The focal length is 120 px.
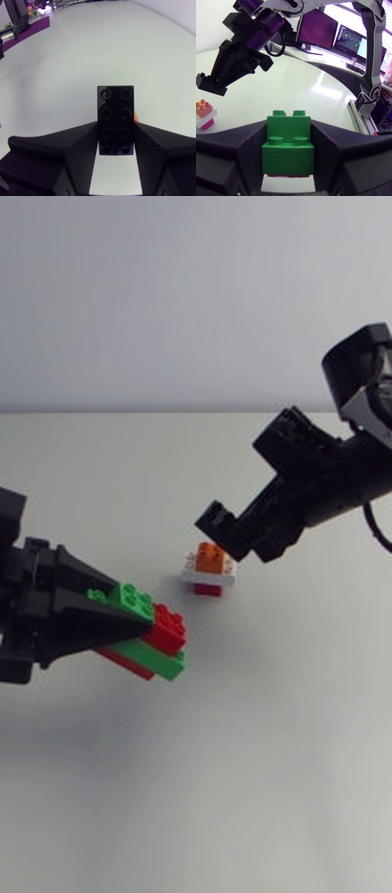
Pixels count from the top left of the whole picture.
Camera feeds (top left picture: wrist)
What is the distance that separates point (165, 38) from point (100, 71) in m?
0.263

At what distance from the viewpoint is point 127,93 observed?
0.340ft

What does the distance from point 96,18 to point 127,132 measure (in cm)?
55.1

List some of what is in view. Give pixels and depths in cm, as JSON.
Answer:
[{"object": "flat black brick", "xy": [115, 118], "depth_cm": 10.3}]

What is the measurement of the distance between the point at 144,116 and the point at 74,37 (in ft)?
1.186

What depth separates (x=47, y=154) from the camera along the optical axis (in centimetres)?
4.0

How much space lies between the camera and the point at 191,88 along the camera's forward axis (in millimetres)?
229

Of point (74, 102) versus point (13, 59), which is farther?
point (13, 59)

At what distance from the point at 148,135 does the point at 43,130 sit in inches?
9.02

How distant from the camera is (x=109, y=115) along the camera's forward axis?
0.338 ft

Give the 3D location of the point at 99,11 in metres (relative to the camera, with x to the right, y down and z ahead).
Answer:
(-0.011, -0.453, 0.542)

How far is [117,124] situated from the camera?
102 mm

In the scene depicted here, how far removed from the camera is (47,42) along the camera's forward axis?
16.78 inches

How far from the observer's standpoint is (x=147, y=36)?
0.357 meters

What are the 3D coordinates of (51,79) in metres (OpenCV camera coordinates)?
(-0.124, -0.047, 0.309)

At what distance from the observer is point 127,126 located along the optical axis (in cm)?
10.0

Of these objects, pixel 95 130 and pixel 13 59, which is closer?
pixel 95 130

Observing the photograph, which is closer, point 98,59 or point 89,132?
point 89,132
